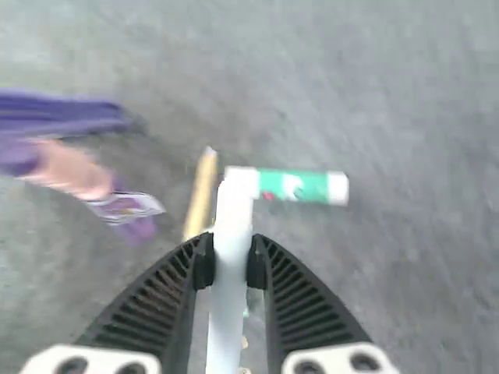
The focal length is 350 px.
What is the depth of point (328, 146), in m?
0.256
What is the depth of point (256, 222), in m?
0.249
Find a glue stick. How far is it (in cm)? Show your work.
Pixel: (304, 186)
Edge pixels: (286, 200), (287, 170)
Apparent size = √((287 - 286)² + (200 - 170)²) = 30 px
Real size ≈ 2.1 cm
Distance = focal length × real size / apparent size = 350 × 2.1 / 30 = 24.5 cm
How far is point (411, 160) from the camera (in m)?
0.247
